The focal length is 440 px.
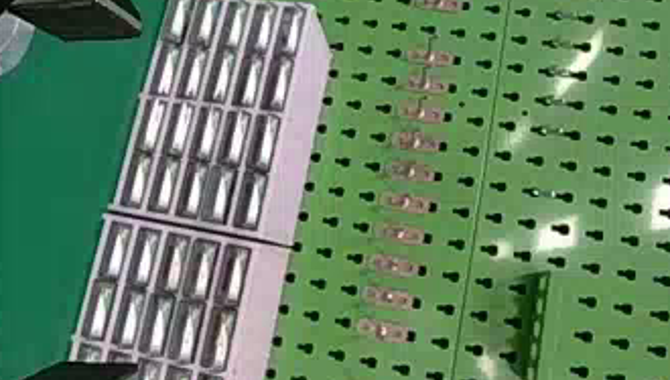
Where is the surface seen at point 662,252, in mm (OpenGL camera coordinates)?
(480, -92, -614)

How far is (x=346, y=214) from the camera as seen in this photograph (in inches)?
27.76

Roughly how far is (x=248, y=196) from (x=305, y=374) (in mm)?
297

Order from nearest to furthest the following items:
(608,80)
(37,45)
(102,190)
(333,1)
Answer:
1. (37,45)
2. (102,190)
3. (608,80)
4. (333,1)

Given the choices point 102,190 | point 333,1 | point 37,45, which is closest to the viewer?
point 37,45

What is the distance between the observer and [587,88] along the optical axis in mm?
679

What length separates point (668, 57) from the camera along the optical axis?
0.67 metres

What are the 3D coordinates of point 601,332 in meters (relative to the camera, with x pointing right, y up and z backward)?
(0.387, -0.206, -0.610)

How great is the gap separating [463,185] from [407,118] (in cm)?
14.3

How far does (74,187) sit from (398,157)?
0.46 meters

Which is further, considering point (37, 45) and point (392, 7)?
point (392, 7)

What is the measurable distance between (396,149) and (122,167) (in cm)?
40.6

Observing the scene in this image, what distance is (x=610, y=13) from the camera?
2.280ft

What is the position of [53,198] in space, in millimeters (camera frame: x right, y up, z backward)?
(-327, -10, -520)

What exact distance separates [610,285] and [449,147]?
313 mm

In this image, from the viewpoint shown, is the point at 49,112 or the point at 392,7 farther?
the point at 392,7

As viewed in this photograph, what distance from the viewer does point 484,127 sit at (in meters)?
0.69

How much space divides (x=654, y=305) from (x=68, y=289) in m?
0.80

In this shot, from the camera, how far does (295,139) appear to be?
2.089ft

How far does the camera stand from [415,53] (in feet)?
2.42

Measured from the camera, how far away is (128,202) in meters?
0.60

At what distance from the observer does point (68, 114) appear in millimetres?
523

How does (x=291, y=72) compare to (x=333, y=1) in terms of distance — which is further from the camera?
(x=333, y=1)
